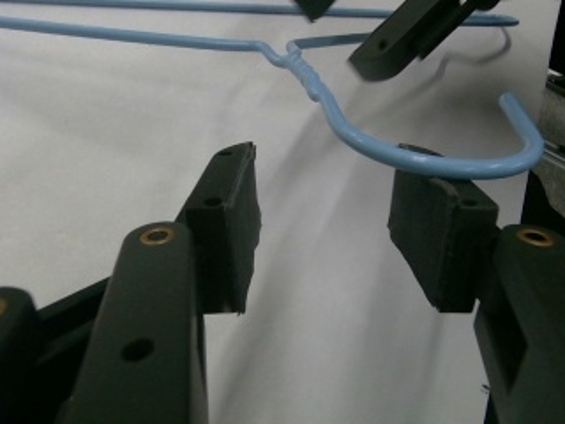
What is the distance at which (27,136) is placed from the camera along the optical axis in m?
0.161

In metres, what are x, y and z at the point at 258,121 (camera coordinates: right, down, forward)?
(-0.011, -0.044, 0.187)

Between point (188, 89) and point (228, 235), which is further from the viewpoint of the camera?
point (188, 89)

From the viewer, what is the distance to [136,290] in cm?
6.5

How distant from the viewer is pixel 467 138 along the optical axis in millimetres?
209

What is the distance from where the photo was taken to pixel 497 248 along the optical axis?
77mm

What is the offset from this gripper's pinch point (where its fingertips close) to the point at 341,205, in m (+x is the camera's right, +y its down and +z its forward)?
(0.016, 0.002, 0.063)

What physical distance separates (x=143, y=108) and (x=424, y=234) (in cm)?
14.1

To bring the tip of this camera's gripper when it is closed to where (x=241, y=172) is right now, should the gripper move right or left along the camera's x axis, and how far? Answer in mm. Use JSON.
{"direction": "left", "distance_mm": 21}

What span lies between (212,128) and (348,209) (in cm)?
7.3

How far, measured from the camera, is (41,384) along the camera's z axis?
6.3cm

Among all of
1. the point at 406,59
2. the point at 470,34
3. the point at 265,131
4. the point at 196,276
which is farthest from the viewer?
the point at 470,34

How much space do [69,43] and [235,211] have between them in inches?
6.31

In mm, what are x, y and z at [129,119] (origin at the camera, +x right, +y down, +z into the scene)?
(-68, -41, 174)

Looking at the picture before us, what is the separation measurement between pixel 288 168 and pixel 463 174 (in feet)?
0.319

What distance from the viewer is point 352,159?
0.186 meters

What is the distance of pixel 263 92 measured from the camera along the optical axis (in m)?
0.198

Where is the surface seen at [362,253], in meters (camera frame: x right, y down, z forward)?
(0.034, 0.018, 0.161)

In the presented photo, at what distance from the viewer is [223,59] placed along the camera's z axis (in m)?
0.205

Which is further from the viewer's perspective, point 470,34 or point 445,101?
point 470,34

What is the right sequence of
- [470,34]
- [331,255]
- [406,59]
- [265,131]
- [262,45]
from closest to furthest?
[406,59]
[331,255]
[265,131]
[262,45]
[470,34]

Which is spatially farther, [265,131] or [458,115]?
[458,115]

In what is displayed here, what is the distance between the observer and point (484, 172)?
88mm

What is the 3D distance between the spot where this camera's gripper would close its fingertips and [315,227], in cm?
5.7

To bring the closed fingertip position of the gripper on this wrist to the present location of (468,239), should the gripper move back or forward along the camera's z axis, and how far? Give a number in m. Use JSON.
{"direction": "back", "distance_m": 0.026}

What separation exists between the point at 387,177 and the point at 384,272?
0.166ft
